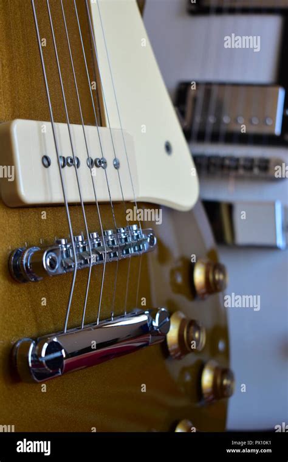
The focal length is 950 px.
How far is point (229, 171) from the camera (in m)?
0.914
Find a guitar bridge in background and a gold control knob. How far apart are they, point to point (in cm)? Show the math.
Guitar bridge in background: at (65, 256), depth ≈ 52.6 cm
Gold control knob: at (185, 335), depth ≈ 65.1 cm
Gap in the image plane ≈ 9.2 cm
Depth gap = 65.1 − 52.6 = 12.5 cm
Straight-line distance = √(gap in the image plane² + depth gap²) = √(9.2² + 12.5²) = 15.5 cm
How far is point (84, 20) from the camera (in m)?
0.606
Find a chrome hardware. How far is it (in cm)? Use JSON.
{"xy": [89, 344], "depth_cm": 53.3}
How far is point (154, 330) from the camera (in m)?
0.594
